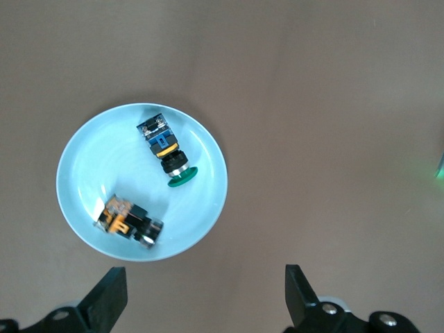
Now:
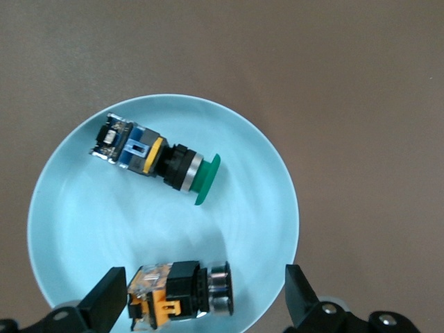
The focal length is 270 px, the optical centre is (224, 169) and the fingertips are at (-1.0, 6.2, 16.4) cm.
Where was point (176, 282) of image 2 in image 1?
[132, 217]
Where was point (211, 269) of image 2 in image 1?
[154, 222]
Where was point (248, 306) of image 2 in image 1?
[156, 249]
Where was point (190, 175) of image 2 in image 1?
[176, 172]
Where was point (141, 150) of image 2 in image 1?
[163, 143]
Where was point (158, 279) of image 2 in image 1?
[123, 209]
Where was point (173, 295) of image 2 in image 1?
[127, 222]
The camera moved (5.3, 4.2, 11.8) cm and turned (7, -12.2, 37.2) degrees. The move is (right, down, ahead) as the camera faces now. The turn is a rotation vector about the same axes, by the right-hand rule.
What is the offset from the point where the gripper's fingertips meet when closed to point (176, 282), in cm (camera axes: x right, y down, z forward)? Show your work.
Same point in image 1: (132, 217)
Lens distortion: small
Without the rotation = (132, 217) rotated by (-7, 12.2, -37.2) degrees = (244, 276)
Disparity in x = 244 - 176 = 68 px
Pixels from centre = 244 - 224 = 20 px
Depth = (focal length × move right - pixels from centre × move ahead) / disparity = (270 × 5.3 - 20 × 11.8) / 68 = (1431 - 236) / 68 = 1195 / 68 = 17.6 cm
Right of the camera = (x - centre x) × depth / focal length = (176 - 224) × 17.6 / 270 = -3.1 cm
Down from the camera = (y - centre y) × depth / focal length = (282 - 169) × 17.6 / 270 = 7.4 cm
Offset = (right, down, depth) - fingertips = (-3.1, 7.4, 17.6) - (-1.0, 6.2, 16.4) = (-2.1, 1.2, 1.2) cm
Is that point where the fingertips would close? maybe
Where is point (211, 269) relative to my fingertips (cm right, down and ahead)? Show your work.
Same point in image 1: (154, 222)
Lens distortion: small
Without the rotation = (154, 222) rotated by (-7, 12.2, -37.2) degrees = (265, 268)
Disparity in x = 265 - 211 = 54 px
Pixels from centre = 265 - 224 = 41 px
Depth = (focal length × move right - pixels from centre × move ahead) / disparity = (270 × 5.3 - 41 × 11.8) / 54 = (1431 - 483.8) / 54 = 947.2 / 54 = 17.5 cm
Right of the camera = (x - centre x) × depth / focal length = (211 - 224) × 17.5 / 270 = -0.8 cm
Down from the camera = (y - centre y) × depth / focal length = (269 - 169) × 17.5 / 270 = 6.5 cm
Offset = (right, down, depth) - fingertips = (-0.8, 6.5, 17.5) - (-1.0, 6.2, 16.4) = (0.2, 0.3, 1.1) cm
Is that point where the fingertips would close? maybe
